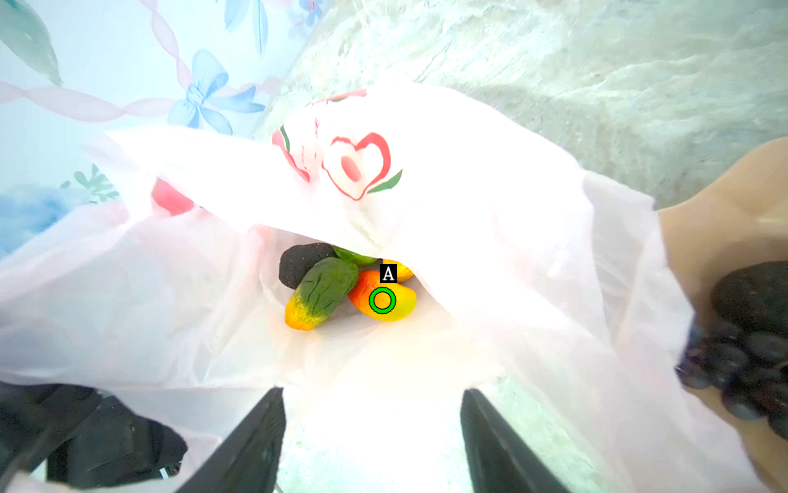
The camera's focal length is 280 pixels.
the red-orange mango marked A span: 6 centimetres.
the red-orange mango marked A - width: 4 centimetres.
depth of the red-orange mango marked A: 28 centimetres.
